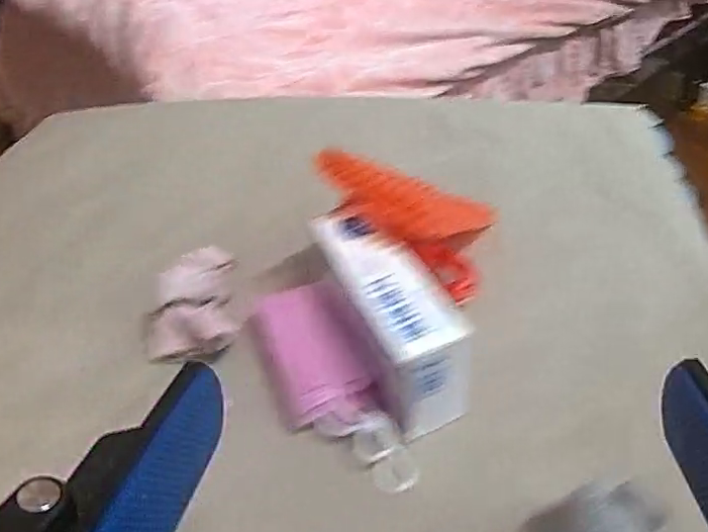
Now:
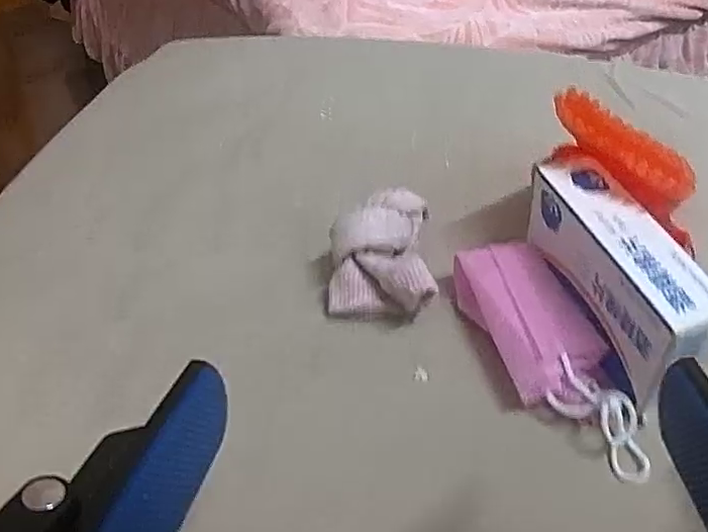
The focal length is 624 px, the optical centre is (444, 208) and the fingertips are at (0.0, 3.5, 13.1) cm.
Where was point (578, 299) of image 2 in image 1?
[348, 334]
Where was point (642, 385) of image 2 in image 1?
[399, 408]
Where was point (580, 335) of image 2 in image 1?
[348, 365]
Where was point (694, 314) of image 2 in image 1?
[427, 341]
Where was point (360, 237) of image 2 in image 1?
[171, 292]
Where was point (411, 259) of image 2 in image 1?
[210, 308]
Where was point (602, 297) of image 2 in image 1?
[362, 331]
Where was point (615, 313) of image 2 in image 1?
[371, 344]
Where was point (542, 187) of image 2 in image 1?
[317, 236]
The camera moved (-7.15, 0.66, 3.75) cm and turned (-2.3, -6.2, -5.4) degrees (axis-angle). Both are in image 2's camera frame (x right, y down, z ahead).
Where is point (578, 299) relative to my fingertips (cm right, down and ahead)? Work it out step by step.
In image 1: (348, 334)
Lens distortion: small
With the camera's turn undone = (348, 334) rotated by (2.3, 6.2, 5.4) degrees = (407, 301)
Parallax in x = 407 - 578 = -171 px
Pixels from centre = 407 - 444 = -37 px
Depth = (focal length × move right - pixels from centre × move ahead) / parallax = (624 × (-7.15) - (-37) × 3.75) / (-171) = (-4461.6 - (-138.75)) / (-171) = -4322.85 / (-171) = 25.3 cm
Right of the camera ≈ 5.6 cm
Down from the camera ≈ 3.8 cm
From the fingertips = (right, down, depth) - fingertips = (5.6, 3.8, 25.3) - (0.0, 3.5, 13.1) = (5.6, 0.3, 12.2) cm
Between the fingers? no
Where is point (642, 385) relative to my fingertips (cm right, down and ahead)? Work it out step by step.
In image 1: (399, 408)
Lens distortion: too large to triangulate
Estimated depth ≈ 21.4 cm
Right of the camera ≈ 7.3 cm
Down from the camera ≈ 6.5 cm
From the fingertips = (right, down, depth) - fingertips = (7.3, 6.5, 21.4) - (0.0, 3.5, 13.1) = (7.3, 3.0, 8.3) cm
Between the fingers? no
